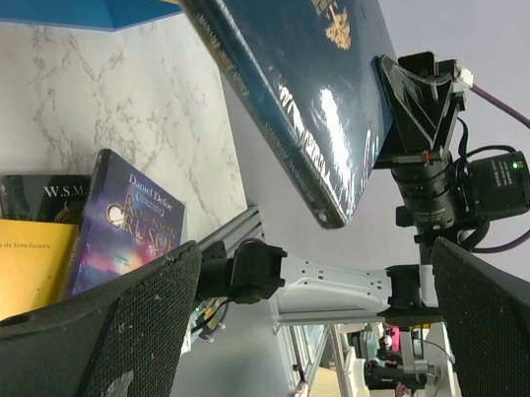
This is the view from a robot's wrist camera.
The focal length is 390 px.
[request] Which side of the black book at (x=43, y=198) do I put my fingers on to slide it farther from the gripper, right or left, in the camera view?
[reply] right
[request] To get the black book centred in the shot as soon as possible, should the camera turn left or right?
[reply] left
